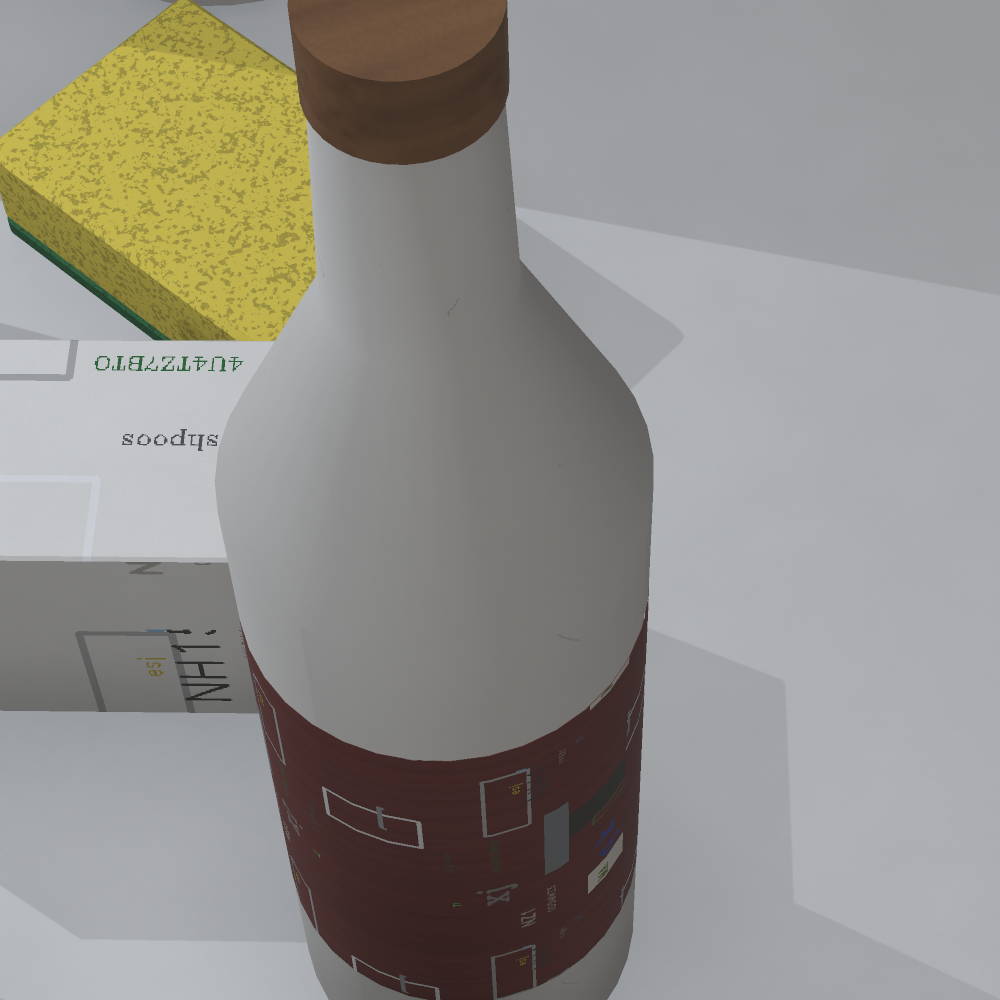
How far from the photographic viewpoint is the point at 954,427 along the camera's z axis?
0.68 meters

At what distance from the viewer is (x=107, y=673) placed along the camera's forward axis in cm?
62.6

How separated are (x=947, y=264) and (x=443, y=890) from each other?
10.97 inches

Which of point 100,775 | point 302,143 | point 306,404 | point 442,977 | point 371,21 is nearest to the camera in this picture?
point 371,21

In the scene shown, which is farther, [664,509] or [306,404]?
[664,509]

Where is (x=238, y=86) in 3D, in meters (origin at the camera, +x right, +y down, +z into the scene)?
(-0.070, -0.111, 0.707)

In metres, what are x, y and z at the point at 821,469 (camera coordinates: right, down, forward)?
(0.083, -0.008, 0.677)

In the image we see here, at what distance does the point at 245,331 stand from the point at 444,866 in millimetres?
203

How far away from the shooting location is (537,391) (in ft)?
1.37

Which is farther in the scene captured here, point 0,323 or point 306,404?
point 0,323

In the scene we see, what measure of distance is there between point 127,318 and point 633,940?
0.22 metres

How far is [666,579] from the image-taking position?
0.66 meters

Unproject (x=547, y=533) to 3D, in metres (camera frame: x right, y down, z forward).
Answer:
(0.008, 0.005, 0.429)

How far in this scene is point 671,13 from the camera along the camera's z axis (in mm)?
765

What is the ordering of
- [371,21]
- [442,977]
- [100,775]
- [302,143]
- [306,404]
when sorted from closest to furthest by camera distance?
1. [371,21]
2. [306,404]
3. [442,977]
4. [100,775]
5. [302,143]

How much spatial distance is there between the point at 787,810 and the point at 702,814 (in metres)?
0.02

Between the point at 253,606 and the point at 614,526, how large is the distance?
0.06 m

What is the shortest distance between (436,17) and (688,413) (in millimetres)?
338

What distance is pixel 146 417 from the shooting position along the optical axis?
604mm

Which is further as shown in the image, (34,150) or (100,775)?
(34,150)

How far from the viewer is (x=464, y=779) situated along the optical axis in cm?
47.1

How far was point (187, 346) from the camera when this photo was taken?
2.016 feet

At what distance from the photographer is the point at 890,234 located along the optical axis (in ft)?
2.36
